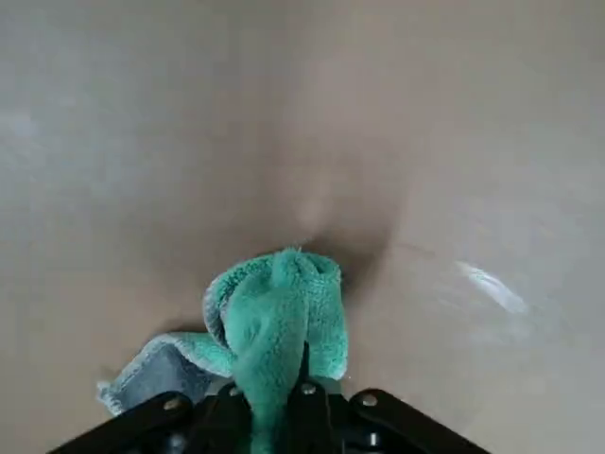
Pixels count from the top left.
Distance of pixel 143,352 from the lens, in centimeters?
18.4 centimeters

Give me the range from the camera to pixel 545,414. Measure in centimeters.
16.1 centimeters

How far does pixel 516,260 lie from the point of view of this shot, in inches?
5.4 inches

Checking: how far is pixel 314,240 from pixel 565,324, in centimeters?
10.5 centimeters

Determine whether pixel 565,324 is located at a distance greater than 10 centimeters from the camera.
yes

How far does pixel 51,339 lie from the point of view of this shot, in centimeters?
19.4 centimeters

